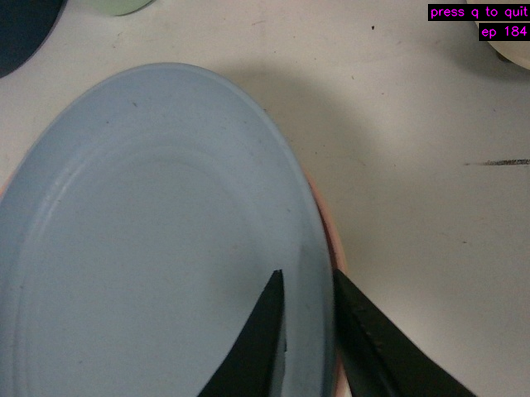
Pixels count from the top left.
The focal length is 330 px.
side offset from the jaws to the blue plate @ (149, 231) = 6 cm to the left
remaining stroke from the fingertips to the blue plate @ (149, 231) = 6 cm
